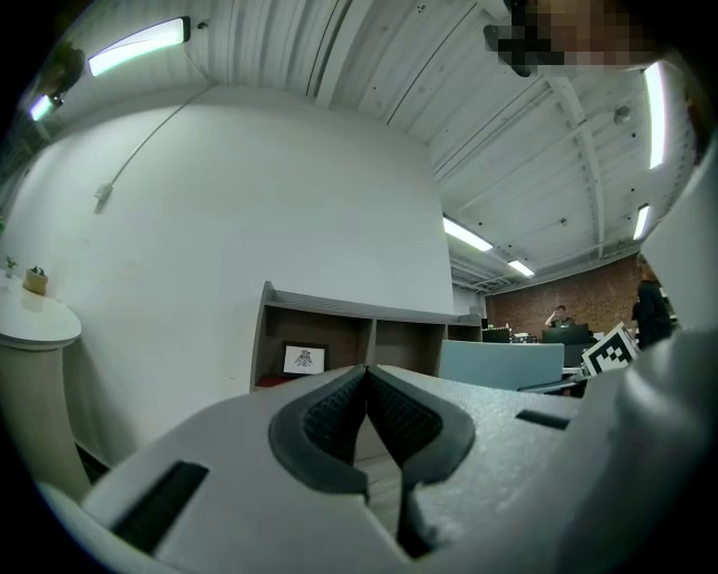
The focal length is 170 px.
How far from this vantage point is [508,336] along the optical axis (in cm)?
192.1

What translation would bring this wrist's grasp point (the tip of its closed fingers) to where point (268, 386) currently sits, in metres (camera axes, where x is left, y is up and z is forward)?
(0.234, -0.196, 0.240)

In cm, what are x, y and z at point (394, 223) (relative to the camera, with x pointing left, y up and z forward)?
(-16.6, 30.5, 80.0)

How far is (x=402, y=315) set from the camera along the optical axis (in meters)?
0.659

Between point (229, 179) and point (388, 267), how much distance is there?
780mm

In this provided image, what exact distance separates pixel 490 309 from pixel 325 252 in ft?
20.073

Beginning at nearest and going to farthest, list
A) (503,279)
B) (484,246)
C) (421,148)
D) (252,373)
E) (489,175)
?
(252,373) < (421,148) < (489,175) < (484,246) < (503,279)

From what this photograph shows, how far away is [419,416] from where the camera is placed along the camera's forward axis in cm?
6.2

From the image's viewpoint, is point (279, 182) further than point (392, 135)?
No

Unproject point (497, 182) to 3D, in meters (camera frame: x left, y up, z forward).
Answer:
(-1.593, 1.204, 1.470)

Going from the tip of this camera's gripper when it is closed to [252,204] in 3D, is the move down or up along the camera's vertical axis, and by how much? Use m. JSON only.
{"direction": "up", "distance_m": 0.364}

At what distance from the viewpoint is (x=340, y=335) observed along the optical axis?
56.9cm

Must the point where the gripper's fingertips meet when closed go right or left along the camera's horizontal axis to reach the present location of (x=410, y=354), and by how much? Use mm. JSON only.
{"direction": "right", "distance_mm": 193}

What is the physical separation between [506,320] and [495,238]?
3.368 metres

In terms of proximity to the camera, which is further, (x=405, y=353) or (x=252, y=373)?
(x=405, y=353)

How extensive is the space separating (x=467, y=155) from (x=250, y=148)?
6.016ft

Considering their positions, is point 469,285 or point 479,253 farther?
point 469,285

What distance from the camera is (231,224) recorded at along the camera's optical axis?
50.6 cm

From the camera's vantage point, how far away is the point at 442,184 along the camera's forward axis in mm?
1681

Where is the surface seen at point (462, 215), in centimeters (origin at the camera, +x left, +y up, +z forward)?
(-148.2, 101.1, 214.5)

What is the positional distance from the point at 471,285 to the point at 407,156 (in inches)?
177.51

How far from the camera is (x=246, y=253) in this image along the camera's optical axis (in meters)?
0.509

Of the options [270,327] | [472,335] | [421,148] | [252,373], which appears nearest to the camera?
[252,373]

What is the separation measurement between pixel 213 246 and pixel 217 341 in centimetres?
31.9

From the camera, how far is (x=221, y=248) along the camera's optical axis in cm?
47.8

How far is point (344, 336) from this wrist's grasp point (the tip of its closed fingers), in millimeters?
486

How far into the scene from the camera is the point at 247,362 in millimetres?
437
